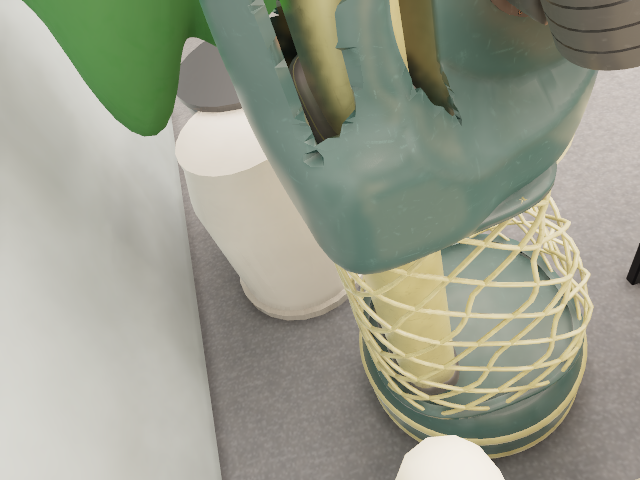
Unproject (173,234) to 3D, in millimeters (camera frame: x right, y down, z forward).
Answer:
(-548, -21, 1823)

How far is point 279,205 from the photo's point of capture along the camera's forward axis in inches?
49.32

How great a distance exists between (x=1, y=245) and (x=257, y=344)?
890 millimetres

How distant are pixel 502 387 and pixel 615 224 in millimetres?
835

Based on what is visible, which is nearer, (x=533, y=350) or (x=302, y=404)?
(x=533, y=350)

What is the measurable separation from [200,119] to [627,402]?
1.33 metres

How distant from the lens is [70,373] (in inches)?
35.14

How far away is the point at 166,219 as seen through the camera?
1814 mm

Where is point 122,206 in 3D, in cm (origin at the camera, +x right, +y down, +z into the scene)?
(-58.8, -10.0, 145.1)

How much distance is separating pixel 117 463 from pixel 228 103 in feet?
2.98

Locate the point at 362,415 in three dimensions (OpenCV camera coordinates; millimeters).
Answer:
(119, 491, 1363)

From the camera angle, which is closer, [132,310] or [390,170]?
[390,170]

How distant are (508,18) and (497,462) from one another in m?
1.07

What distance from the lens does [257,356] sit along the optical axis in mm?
1569

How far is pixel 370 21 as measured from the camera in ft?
1.38

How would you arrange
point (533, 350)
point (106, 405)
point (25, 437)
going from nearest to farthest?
point (25, 437) → point (106, 405) → point (533, 350)

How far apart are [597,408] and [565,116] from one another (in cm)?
94.5

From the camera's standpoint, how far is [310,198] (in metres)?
0.54

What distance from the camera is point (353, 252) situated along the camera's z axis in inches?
23.28

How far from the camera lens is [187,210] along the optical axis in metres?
2.10

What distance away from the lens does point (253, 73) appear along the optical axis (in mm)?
502

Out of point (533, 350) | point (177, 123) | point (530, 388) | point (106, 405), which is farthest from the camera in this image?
point (177, 123)
